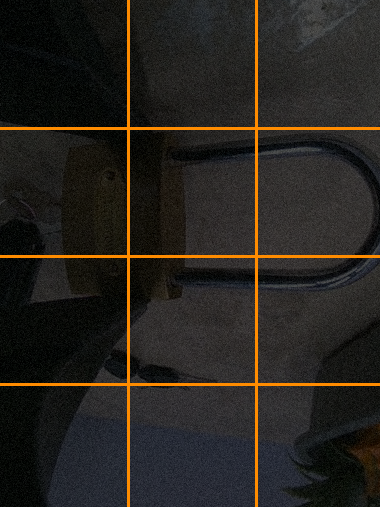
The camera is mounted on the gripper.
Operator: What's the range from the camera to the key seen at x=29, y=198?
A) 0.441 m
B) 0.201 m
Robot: B) 0.201 m
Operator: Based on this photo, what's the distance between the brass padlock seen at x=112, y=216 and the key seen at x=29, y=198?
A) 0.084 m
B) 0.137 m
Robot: A) 0.084 m
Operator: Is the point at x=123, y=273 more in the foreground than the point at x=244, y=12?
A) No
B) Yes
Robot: A) No
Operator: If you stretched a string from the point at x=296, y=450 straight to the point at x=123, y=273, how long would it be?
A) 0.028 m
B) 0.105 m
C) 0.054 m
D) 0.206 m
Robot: D) 0.206 m
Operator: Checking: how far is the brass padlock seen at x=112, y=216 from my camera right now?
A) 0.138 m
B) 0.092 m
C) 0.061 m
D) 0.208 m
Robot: A) 0.138 m
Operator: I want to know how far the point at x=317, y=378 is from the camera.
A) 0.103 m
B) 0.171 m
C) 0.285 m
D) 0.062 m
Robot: C) 0.285 m
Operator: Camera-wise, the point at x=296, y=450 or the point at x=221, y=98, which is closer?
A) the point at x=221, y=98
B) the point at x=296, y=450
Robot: A) the point at x=221, y=98
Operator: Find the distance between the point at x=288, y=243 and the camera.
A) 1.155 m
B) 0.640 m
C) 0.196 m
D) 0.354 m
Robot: C) 0.196 m
